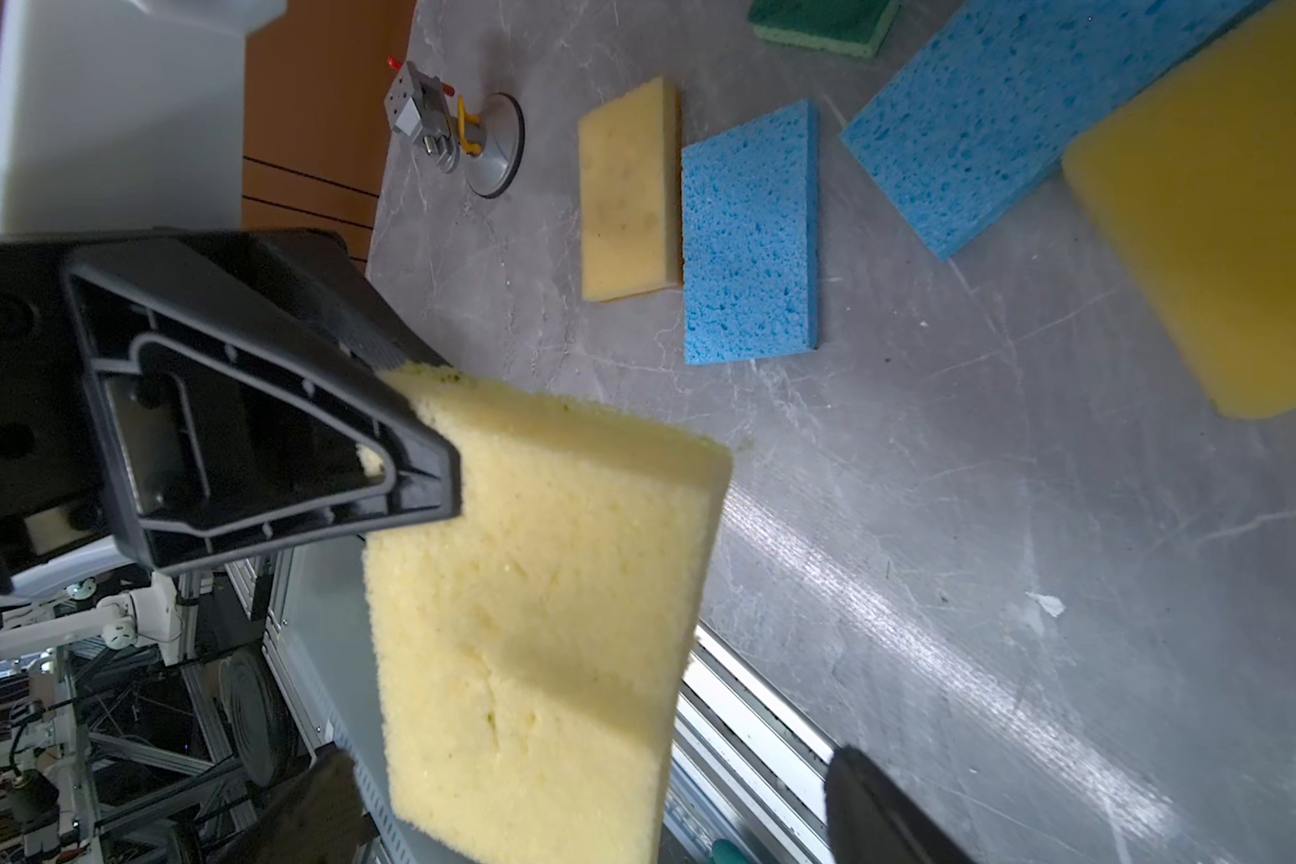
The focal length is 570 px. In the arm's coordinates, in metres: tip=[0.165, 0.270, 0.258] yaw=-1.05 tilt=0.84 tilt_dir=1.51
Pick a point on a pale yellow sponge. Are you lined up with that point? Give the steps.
Pale yellow sponge: pixel (544, 622)
Where the gripper would land if it went straight down: (630, 746)
Offset right in the image ≈ -0.012 m
Offset up in the image ≈ 0.022 m
Image right, in the arm's axes = (cos(yaw), sin(yaw)) = (cos(-1.05), sin(-1.05)) = (0.498, -0.867)
Image up, in the arm's axes = (-sin(yaw), cos(yaw)) = (0.867, 0.498)
Move = offset right × image right + offset up × image up = -0.012 × (0.498, -0.867) + 0.022 × (0.867, 0.498) = (0.013, 0.021) m
Goal = tip + move = (0.165, 0.270) + (0.013, 0.021) = (0.178, 0.291) m
Length of the move = √(0.013² + 0.021²) = 0.025 m
Lined up (within 0.02 m)? 0.025 ≥ 0.02, so no
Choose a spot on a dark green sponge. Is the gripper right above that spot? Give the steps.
Dark green sponge: pixel (823, 8)
Where the gripper would land if it went straight down: (630, 746)
Offset right in the image ≈ -0.045 m, ignoring height (the point only appears right of the landing spot because of the viewpoint)
Offset up in the image ≈ 0.244 m
Image right, in the arm's axes = (cos(yaw), sin(yaw)) = (cos(-1.05), sin(-1.05)) = (0.498, -0.867)
Image up, in the arm's axes = (-sin(yaw), cos(yaw)) = (0.867, 0.498)
Move = offset right × image right + offset up × image up = -0.045 × (0.498, -0.867) + 0.244 × (0.867, 0.498) = (0.189, 0.161) m
Goal = tip + move = (0.165, 0.270) + (0.189, 0.161) = (0.354, 0.431) m
Length of the move = √(0.189² + 0.161²) = 0.248 m
Lined up (within 0.02 m)? 0.248 ≥ 0.02, so no
